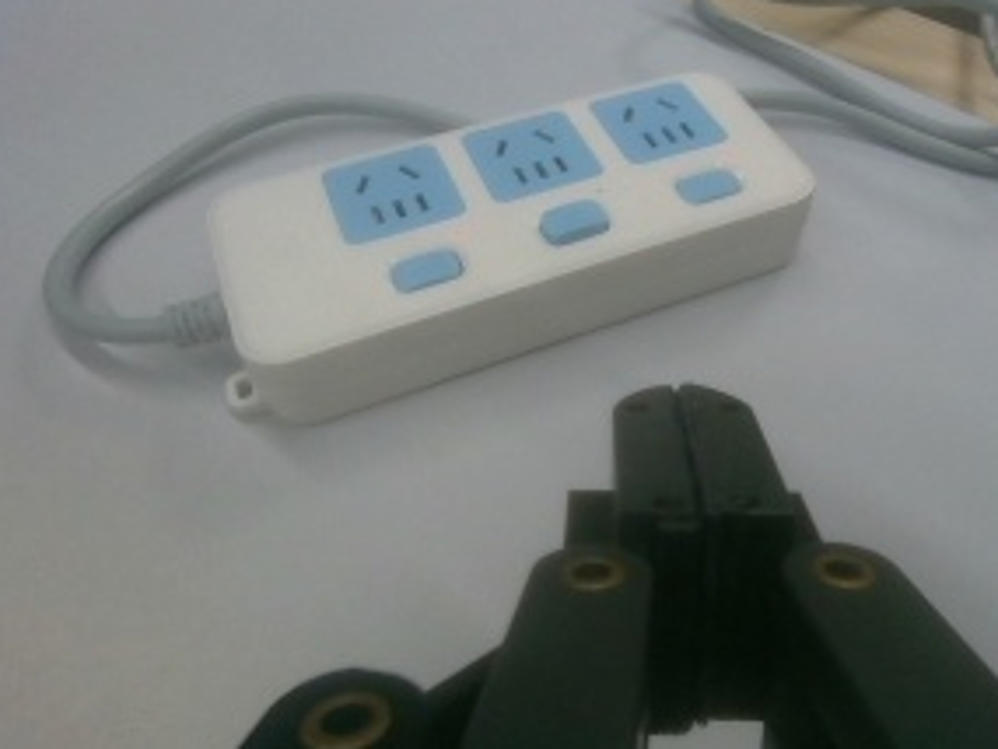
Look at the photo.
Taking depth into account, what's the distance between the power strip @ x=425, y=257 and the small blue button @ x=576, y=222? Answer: 1.6 inches
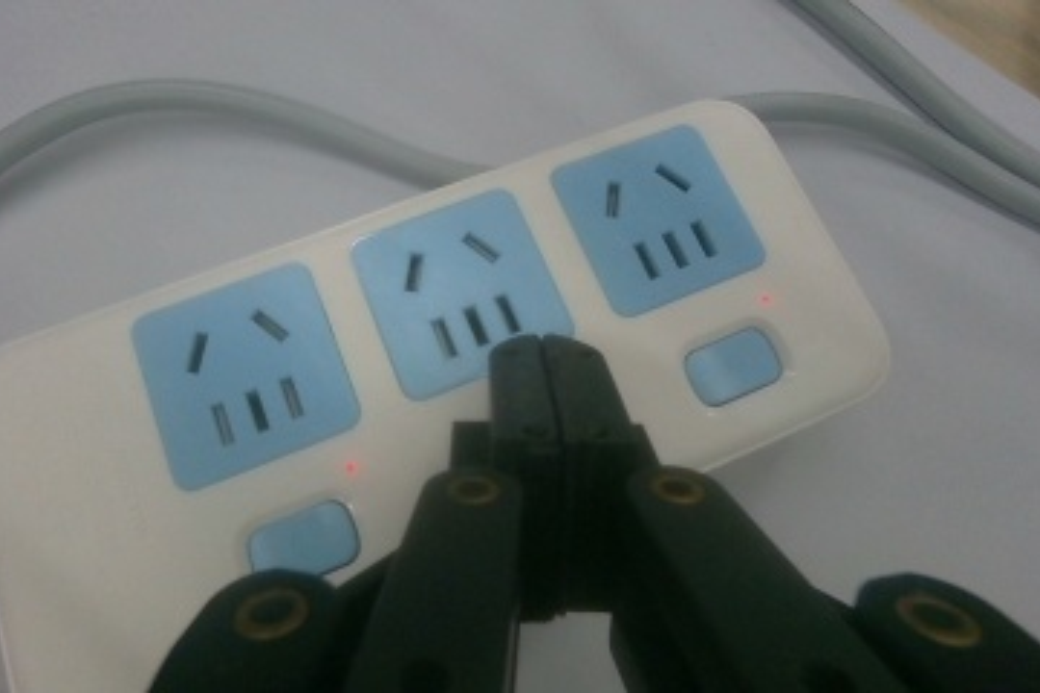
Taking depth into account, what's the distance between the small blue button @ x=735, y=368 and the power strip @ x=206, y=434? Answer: 3.8 inches
